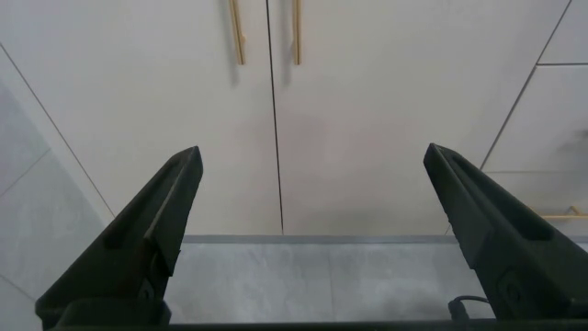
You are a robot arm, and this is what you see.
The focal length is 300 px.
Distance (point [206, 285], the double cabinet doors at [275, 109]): 51.6cm
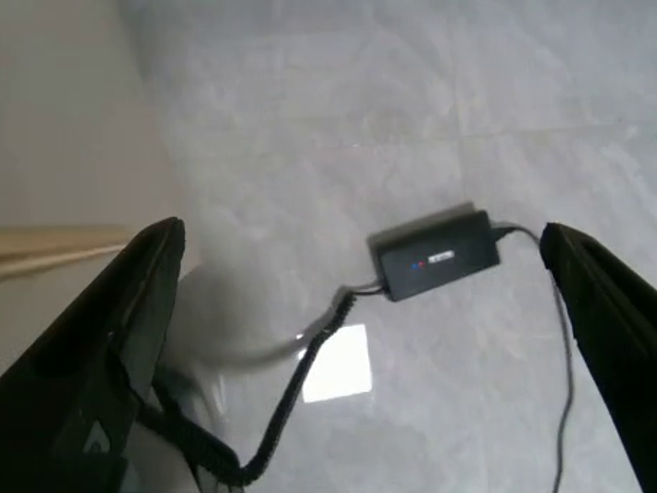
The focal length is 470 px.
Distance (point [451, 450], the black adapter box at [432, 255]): 38.6cm
